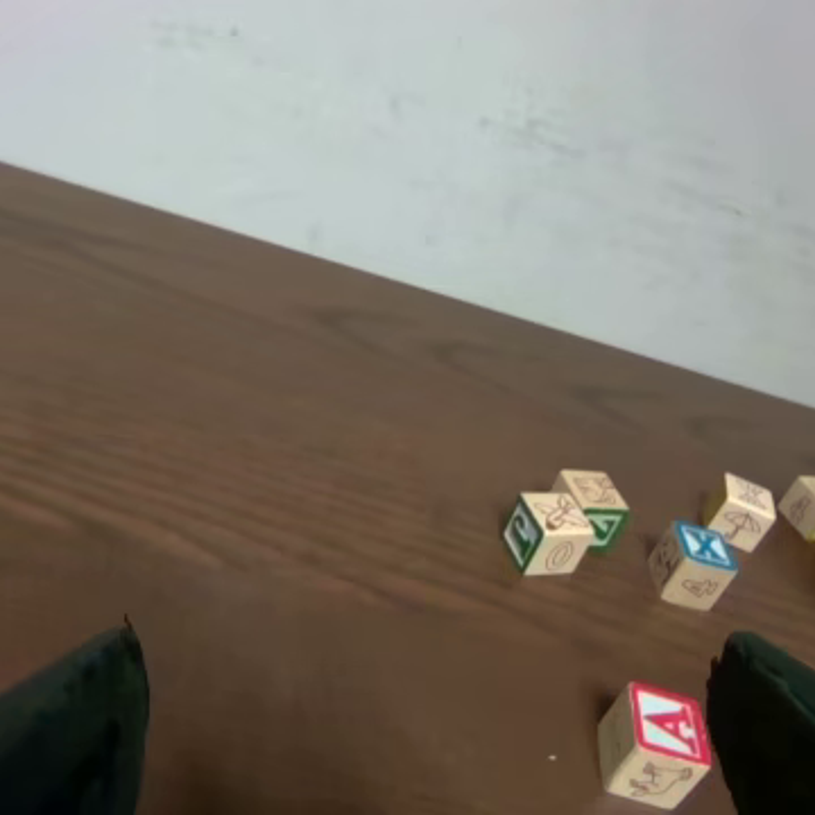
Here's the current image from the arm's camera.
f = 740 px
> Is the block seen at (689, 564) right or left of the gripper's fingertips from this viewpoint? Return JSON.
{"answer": "right"}
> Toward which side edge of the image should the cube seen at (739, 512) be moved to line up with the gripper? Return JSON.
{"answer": "left"}
